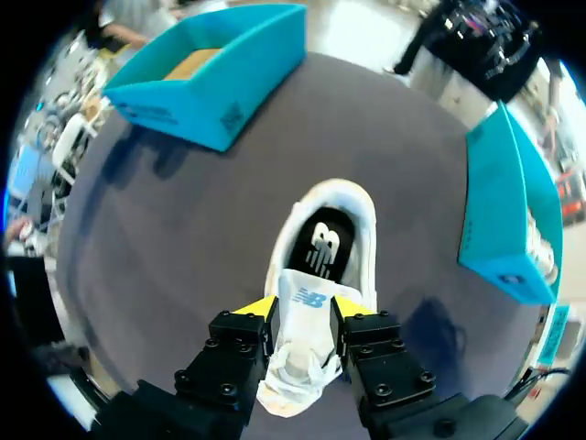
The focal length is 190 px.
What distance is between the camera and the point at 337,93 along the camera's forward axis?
290 millimetres

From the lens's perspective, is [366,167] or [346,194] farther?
[366,167]

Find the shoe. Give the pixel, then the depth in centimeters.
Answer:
(352,206), 14.1 centimeters

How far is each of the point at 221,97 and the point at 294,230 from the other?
0.615ft

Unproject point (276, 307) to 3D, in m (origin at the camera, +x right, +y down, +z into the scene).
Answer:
(-0.017, 0.047, 0.103)

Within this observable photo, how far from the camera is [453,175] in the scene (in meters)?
0.270

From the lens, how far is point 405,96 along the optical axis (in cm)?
29.9

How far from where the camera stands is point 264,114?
276mm

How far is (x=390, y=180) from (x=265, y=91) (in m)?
0.251

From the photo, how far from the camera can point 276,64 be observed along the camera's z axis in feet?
0.787

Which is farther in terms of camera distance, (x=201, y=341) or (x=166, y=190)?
(x=166, y=190)

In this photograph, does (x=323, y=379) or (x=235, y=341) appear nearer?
(x=235, y=341)

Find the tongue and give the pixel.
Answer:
(304, 316)

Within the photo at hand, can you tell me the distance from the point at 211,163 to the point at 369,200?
9.46 inches

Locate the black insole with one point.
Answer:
[320, 242]

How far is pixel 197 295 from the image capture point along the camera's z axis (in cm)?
22.6

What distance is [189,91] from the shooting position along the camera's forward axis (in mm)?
134

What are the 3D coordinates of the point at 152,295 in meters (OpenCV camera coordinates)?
(-0.246, 0.112, 0.221)

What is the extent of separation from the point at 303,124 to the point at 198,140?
0.170 metres

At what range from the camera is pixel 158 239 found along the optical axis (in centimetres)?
23.6
